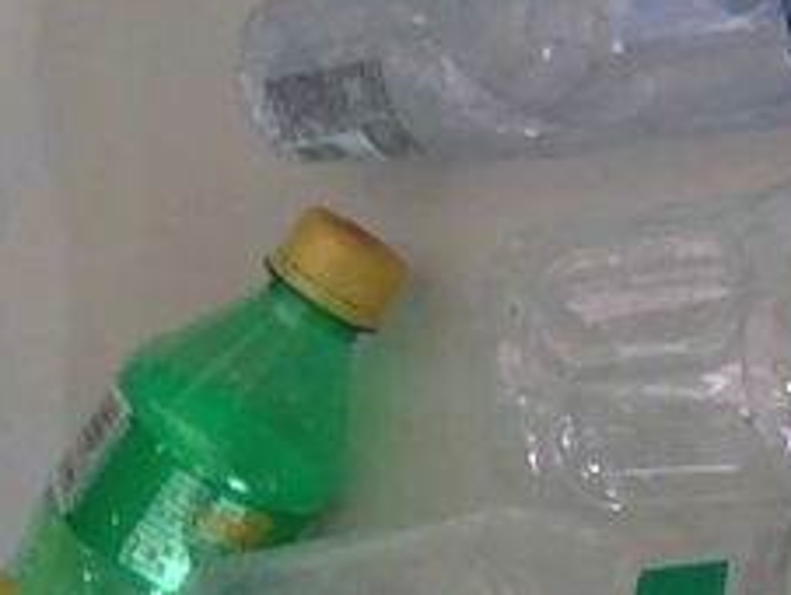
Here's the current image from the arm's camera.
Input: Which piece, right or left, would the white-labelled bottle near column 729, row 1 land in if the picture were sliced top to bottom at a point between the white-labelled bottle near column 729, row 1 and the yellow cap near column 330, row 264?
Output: right
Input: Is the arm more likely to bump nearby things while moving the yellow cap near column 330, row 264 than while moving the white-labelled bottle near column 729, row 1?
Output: no
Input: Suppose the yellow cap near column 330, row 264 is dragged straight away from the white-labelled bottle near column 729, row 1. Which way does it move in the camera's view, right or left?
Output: left
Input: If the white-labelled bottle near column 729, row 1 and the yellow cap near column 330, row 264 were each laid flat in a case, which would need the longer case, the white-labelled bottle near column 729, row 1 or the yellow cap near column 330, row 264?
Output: the white-labelled bottle
